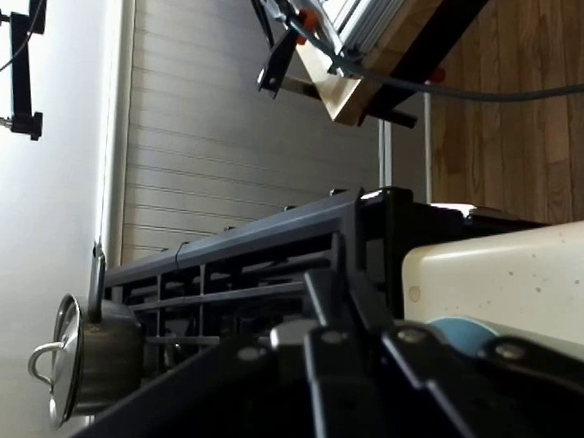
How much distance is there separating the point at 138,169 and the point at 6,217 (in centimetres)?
25.0

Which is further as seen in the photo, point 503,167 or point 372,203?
point 503,167

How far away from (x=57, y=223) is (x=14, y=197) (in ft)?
0.278

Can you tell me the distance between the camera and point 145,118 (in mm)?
1127

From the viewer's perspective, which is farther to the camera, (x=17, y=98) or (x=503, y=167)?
(x=503, y=167)

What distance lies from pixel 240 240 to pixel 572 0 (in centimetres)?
116.7

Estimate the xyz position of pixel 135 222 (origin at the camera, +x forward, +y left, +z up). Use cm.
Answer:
(108.3, 28.9, -0.7)

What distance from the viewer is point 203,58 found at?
121.8 cm

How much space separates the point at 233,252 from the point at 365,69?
231mm

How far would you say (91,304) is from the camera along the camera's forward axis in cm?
75.2

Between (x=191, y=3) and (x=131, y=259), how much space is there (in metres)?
0.542

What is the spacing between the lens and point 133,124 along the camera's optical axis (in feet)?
3.651

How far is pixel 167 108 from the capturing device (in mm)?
1157

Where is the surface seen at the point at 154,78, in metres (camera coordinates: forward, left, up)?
(1.152, 0.268, 0.272)

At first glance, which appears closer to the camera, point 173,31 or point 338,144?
point 173,31

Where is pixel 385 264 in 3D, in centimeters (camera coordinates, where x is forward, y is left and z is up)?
(48.8, -7.3, -3.7)

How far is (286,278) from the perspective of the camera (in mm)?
613

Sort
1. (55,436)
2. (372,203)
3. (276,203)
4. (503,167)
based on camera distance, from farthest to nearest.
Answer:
1. (503,167)
2. (276,203)
3. (55,436)
4. (372,203)

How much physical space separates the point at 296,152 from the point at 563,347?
3.220 feet

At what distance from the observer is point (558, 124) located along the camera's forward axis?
1388 mm

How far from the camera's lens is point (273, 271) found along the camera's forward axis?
1.998 ft

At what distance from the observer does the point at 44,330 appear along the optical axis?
0.983 metres

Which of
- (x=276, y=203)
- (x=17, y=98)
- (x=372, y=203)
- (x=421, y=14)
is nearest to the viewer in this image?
(x=372, y=203)
